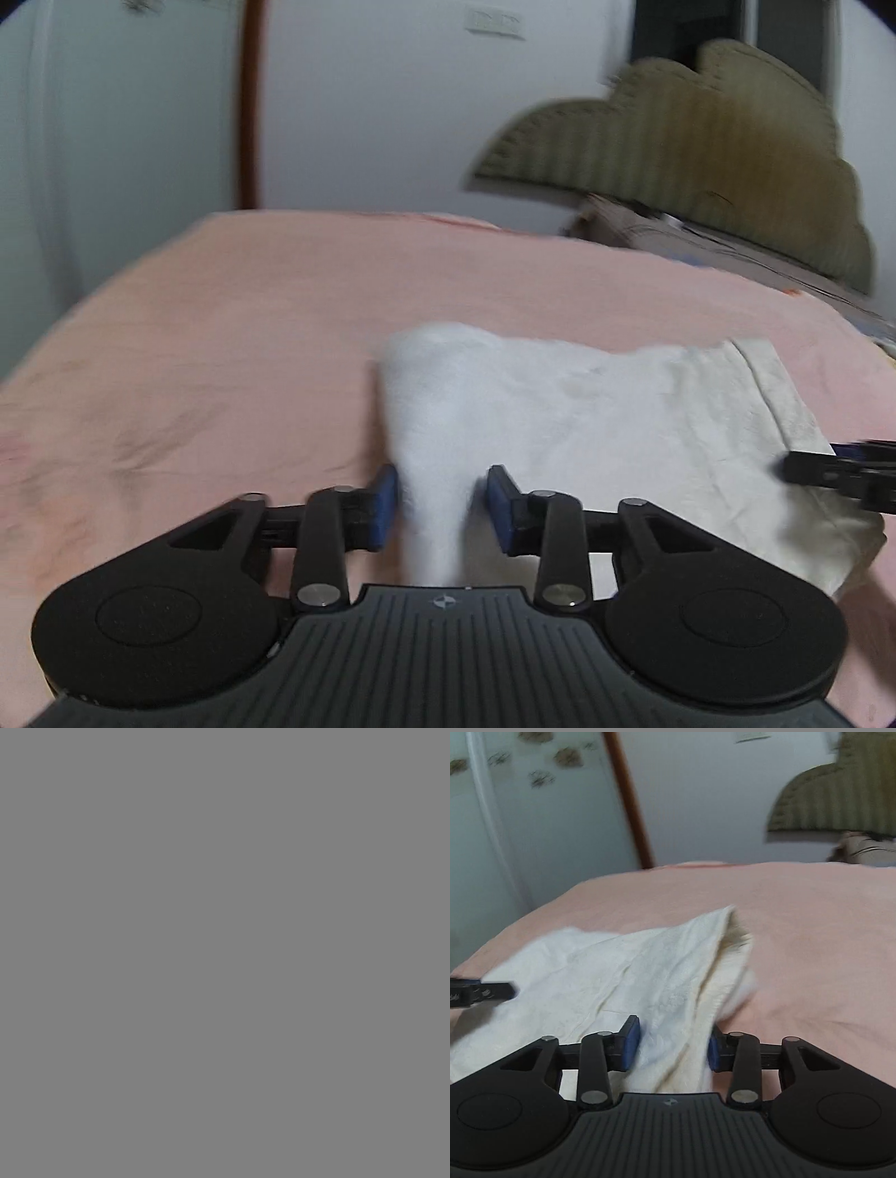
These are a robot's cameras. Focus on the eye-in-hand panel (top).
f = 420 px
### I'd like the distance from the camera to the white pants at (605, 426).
19.8 centimetres

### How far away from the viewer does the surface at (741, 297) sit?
52.4 centimetres

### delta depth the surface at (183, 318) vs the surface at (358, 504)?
17.8 centimetres

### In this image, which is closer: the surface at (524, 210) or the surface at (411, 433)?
The surface at (411, 433)

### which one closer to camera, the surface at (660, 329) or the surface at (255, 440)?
The surface at (255, 440)

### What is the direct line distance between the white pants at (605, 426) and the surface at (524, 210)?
125.6 centimetres

